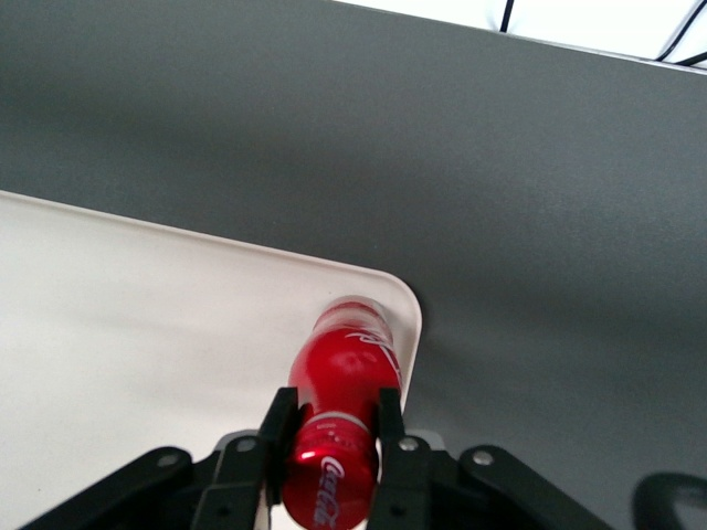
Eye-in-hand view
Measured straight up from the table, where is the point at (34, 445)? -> 0 millimeters
